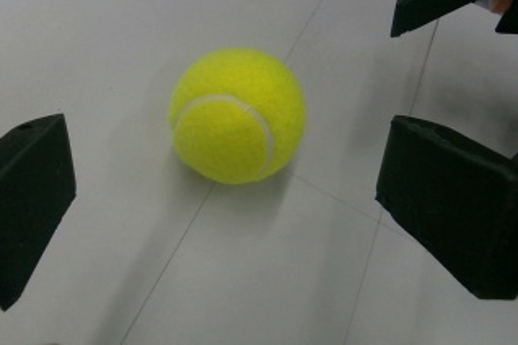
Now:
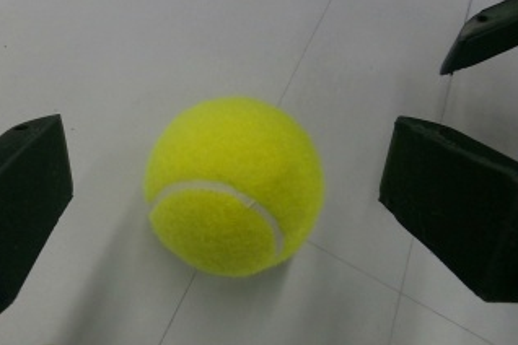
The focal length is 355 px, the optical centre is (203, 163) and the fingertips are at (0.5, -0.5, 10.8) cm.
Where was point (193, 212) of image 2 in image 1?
[206, 116]
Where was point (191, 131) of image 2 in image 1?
[205, 64]
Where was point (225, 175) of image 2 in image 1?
[229, 88]
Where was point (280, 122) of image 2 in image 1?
[271, 59]
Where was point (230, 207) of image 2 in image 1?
[233, 110]
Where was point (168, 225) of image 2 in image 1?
[187, 132]
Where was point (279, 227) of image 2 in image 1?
[269, 129]
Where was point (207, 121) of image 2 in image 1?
[216, 57]
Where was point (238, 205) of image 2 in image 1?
[239, 109]
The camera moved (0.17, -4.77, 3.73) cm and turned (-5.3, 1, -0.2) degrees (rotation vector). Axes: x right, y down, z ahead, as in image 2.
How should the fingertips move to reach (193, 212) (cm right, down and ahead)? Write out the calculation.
Match in image 1: (206, 116)
Lens distortion: small
Corrected for the turn = (206, 116) rotated by (5.3, -1, 0.2) degrees = (200, 82)
Shift in y = 82 - 212 = -130 px
Pixels from centre = 82 - 163 = -81 px
Depth = (focal length * move down - pixels from centre * move ahead) / shift = (355 * (-4.77) - (-81) * 3.73) / (-130) = (-1693.35 - (-302.13)) / (-130) = -1391.22 / (-130) = 10.7 cm
Right of the camera = (x - centre x) * depth / focal length = (193 - 203) * 10.7 / 355 = -0.3 cm
Down from the camera = (y - centre y) * depth / focal length = (212 - 163) * 10.7 / 355 = 1.5 cm
From the fingertips = (right, down, depth) - fingertips = (-0.3, 1.5, 10.7) - (0.5, -0.5, 10.8) = (-0.8, 2.0, -0.1) cm
If I closed now, would that point be between the fingertips? no
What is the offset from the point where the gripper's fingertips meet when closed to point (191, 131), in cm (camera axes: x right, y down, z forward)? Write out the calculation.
Match in image 1: (205, 64)
Lens distortion: small
Corrected for the turn = (205, 64) rotated by (5.3, -1, 0.2) degrees = (199, 28)
Shift in y = 28 - 131 = -103 px
Pixels from centre = 28 - 163 = -135 px
Depth = (focal length * move down - pixels from centre * move ahead) / shift = (355 * (-4.77) - (-135) * 3.73) / (-103) = (-1693.35 - (-503.55)) / (-103) = -1189.8 / (-103) = 11.6 cm
Right of the camera = (x - centre x) * depth / focal length = (191 - 203) * 11.6 / 355 = -0.4 cm
Down from the camera = (y - centre y) * depth / focal length = (131 - 163) * 11.6 / 355 = -1.0 cm
From the fingertips = (right, down, depth) - fingertips = (-0.4, -1.0, 11.6) - (0.5, -0.5, 10.8) = (-0.9, -0.5, 0.8) cm
If I closed now, would that point be between the fingertips? maybe
